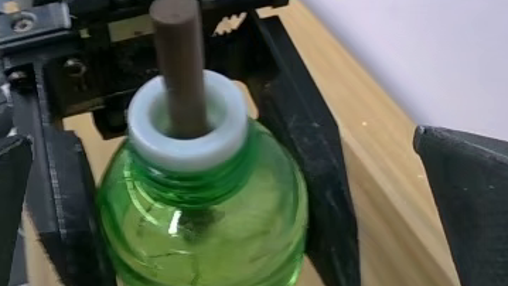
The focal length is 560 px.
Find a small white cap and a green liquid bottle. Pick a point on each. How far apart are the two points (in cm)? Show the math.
Small white cap: at (197, 155), depth ≈ 8.5 cm
Green liquid bottle: at (203, 215), depth ≈ 9.6 cm
Gap in the image plane ≈ 1.2 cm
Depth gap = 9.6 - 8.5 = 1.1 cm
Distance = sqrt(gap in the image plane^2 + depth gap^2) = sqrt(1.2^2 + 1.1^2) = 1.6 cm
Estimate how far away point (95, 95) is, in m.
0.144
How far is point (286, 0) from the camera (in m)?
0.138
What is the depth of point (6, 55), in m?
0.129
